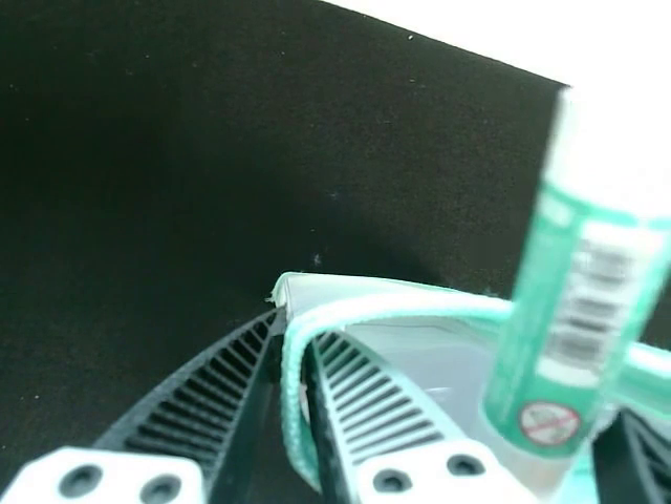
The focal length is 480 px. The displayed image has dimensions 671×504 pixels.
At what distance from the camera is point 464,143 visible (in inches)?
10.29

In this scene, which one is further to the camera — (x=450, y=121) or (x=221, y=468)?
(x=450, y=121)

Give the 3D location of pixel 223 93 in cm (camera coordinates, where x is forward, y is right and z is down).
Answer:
(24.5, -5.2, -7.8)

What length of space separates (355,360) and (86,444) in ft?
0.586

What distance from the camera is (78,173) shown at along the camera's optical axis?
233 mm

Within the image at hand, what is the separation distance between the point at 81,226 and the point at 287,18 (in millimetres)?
149

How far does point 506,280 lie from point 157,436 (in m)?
0.215

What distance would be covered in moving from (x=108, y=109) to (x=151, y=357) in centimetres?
12.4

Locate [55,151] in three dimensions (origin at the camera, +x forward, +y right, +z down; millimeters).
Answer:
(232, -131, -46)

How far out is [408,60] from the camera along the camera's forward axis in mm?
260

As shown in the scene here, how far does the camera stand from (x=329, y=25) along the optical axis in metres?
0.255

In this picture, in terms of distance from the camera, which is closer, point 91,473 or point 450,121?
point 91,473

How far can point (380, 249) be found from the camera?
0.252 metres

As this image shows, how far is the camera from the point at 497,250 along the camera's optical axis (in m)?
0.260

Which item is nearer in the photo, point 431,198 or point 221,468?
point 221,468

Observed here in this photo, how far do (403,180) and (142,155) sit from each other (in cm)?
13.4

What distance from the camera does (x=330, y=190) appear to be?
0.820ft

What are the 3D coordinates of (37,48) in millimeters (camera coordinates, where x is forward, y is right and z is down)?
(234, -141, -96)

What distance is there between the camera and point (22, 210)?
22.9cm

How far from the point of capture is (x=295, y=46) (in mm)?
252

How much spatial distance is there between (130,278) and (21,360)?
6.1 cm
